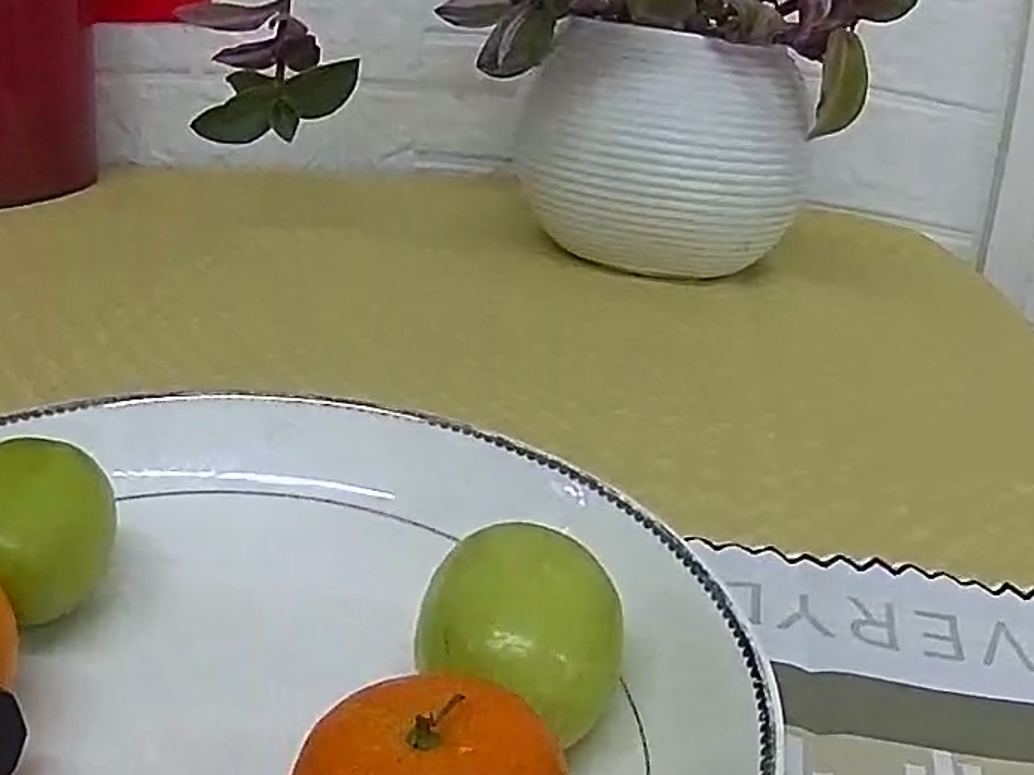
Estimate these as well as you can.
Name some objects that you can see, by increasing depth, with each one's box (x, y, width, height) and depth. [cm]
1. green apple: [416, 522, 208, 226]; 18.6 cm
2. white ribbed flower pot: [516, 19, 291, 259]; 44.5 cm

